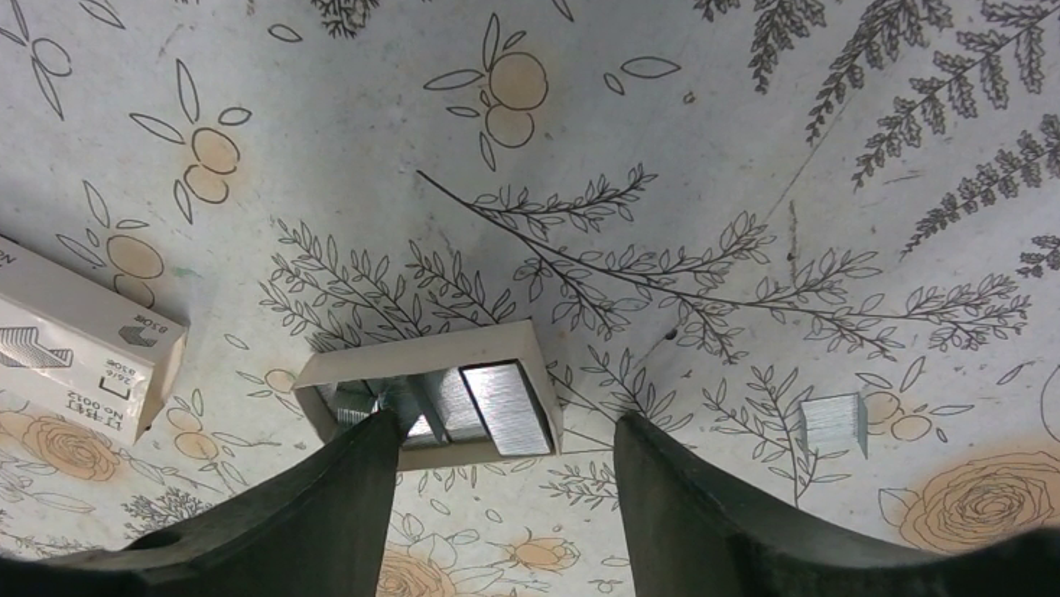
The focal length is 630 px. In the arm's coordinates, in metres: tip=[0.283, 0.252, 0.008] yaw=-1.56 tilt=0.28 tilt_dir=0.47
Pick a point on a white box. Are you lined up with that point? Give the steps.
White box: at (5, 317)
Where the gripper would land: (503, 423)
Error right in the picture ≈ -0.106 m
Error up in the picture ≈ 0.030 m
Picture right, in the arm's axes = (cos(yaw), sin(yaw)) = (cos(-1.56), sin(-1.56)) = (0.011, -1.000)
Picture up, in the arm's axes = (-sin(yaw), cos(yaw)) = (1.000, 0.011)
Move = error right × picture right + error up × picture up = -0.106 × (0.011, -1.000) + 0.030 × (1.000, 0.011) = (0.029, 0.106) m
Goal = tip + move = (0.283, 0.252) + (0.029, 0.106) = (0.312, 0.358) m
Length of the move = √(0.029² + 0.106²) = 0.110 m
Lined up (within 0.02 m)? 0.110 ≥ 0.02, so no
